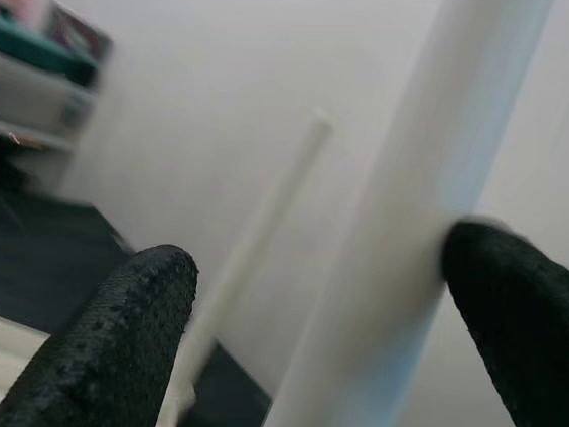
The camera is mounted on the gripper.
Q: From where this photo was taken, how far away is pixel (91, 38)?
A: 88.1 cm
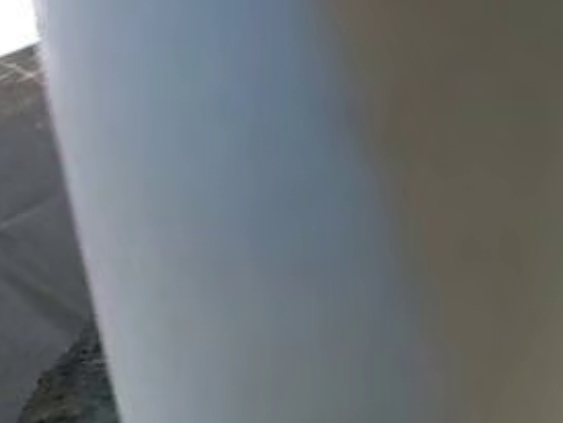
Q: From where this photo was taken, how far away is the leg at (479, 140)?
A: 4.2 cm
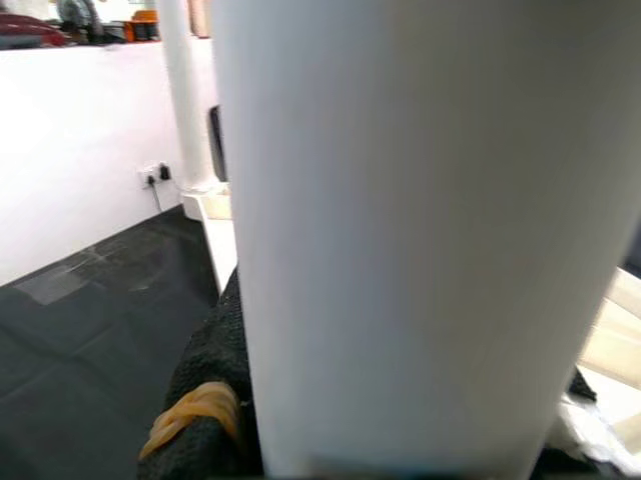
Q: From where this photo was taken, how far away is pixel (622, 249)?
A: 4.9 cm
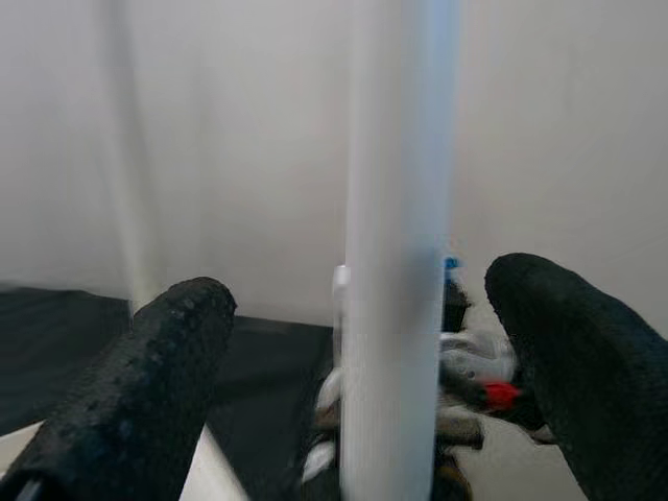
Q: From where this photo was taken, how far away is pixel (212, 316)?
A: 8.5 cm
